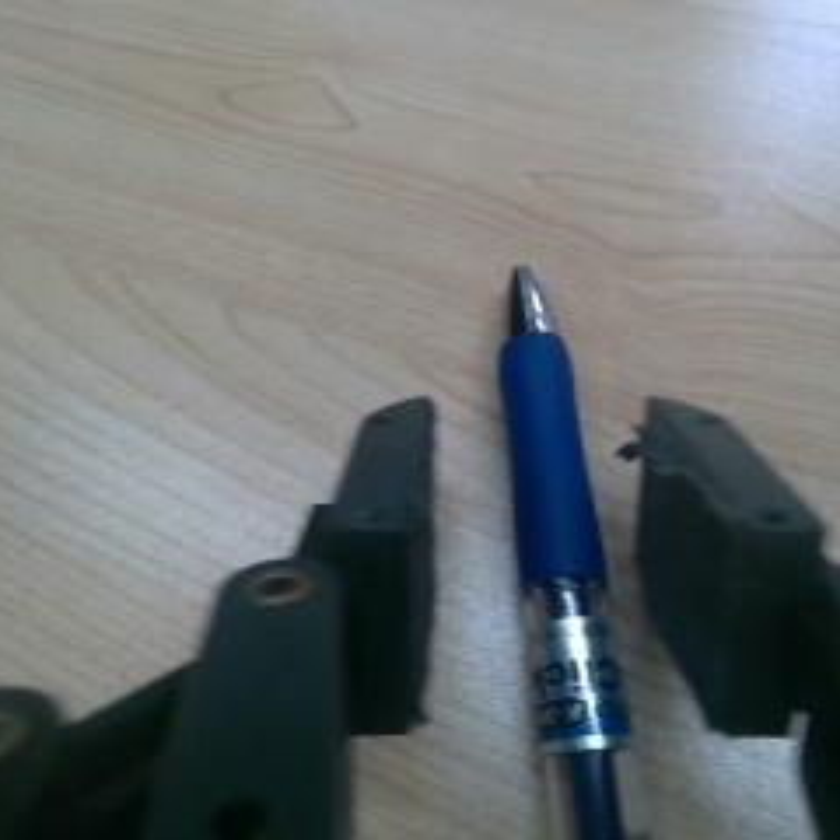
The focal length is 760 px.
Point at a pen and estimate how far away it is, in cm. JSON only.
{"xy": [582, 708], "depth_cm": 9.2}
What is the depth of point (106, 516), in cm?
11.4
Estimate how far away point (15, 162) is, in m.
0.151
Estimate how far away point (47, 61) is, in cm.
16.7
